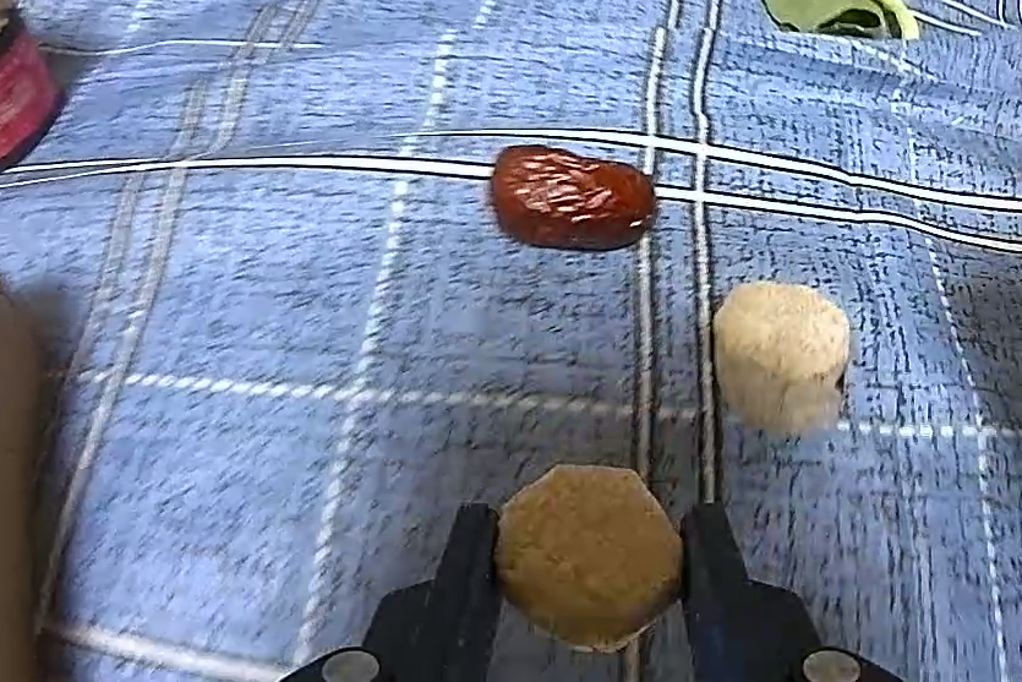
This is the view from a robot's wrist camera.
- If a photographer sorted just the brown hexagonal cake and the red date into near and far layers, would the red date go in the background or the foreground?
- The background
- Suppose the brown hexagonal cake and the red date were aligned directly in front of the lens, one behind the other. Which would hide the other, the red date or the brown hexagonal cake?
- The brown hexagonal cake
